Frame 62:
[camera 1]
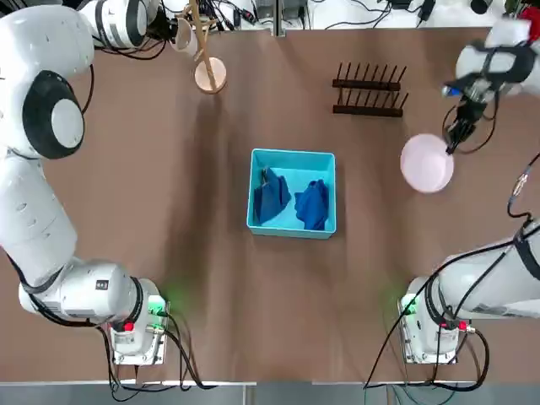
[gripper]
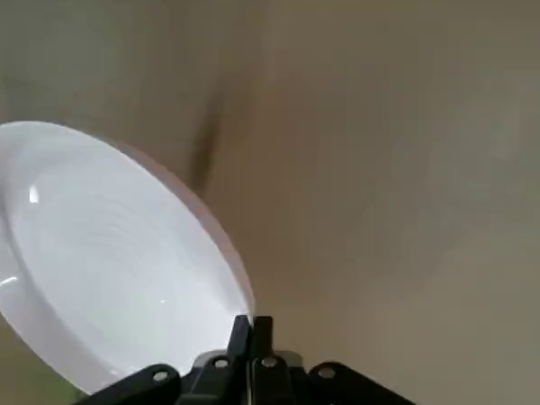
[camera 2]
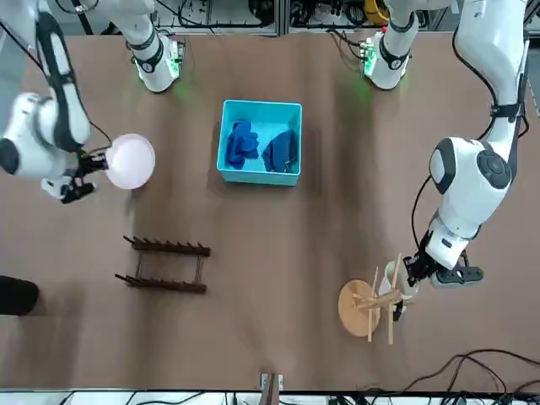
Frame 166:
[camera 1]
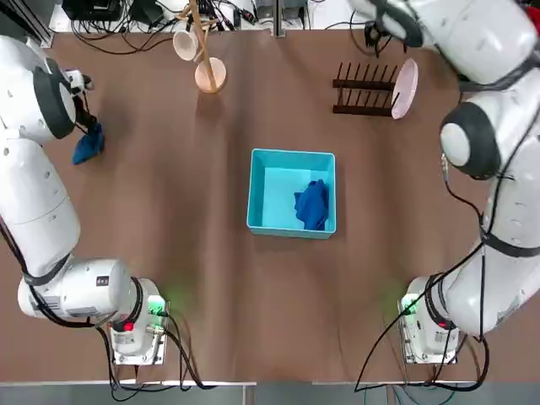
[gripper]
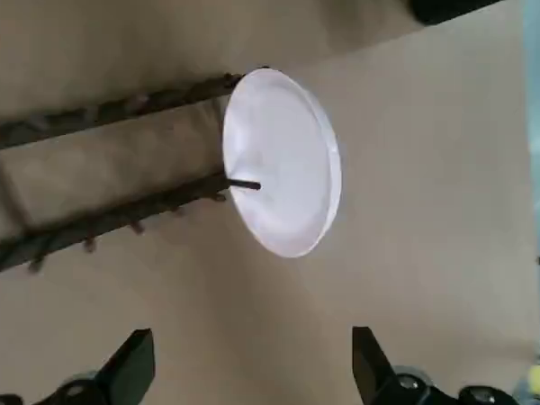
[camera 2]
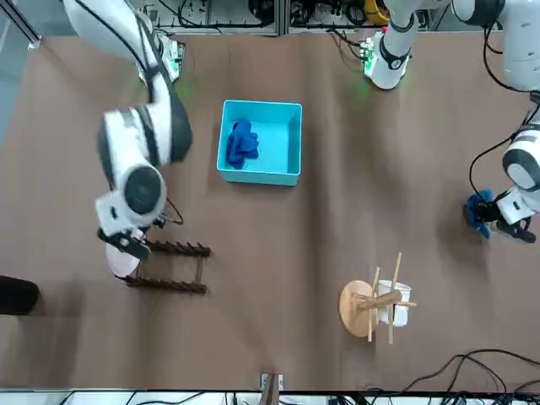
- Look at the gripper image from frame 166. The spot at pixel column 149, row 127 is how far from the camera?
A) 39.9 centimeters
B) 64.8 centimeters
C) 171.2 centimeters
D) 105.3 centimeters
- A
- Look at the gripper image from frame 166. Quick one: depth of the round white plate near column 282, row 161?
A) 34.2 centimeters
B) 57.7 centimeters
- A
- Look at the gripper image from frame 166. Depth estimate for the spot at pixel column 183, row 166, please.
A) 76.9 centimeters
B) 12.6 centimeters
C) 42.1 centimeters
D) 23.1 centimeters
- C
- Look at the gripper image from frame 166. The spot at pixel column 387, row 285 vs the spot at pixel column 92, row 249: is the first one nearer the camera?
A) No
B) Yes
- A
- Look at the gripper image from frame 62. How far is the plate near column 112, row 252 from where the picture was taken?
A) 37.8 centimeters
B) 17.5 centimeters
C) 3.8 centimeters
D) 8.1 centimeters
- B
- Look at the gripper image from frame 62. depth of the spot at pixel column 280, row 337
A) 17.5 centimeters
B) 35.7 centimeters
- B
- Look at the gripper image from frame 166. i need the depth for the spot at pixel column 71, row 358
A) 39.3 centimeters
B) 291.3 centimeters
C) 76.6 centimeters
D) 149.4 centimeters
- A
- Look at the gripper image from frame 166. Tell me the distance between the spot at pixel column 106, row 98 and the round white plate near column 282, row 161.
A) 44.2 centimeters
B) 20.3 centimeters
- B
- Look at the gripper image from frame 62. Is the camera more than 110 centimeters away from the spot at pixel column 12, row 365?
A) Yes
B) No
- B
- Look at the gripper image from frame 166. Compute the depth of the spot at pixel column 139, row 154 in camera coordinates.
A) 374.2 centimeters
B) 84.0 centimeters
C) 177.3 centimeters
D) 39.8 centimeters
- D
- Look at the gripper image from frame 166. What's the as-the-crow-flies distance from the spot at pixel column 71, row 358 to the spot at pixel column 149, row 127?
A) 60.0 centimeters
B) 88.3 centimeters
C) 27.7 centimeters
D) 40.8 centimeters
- C
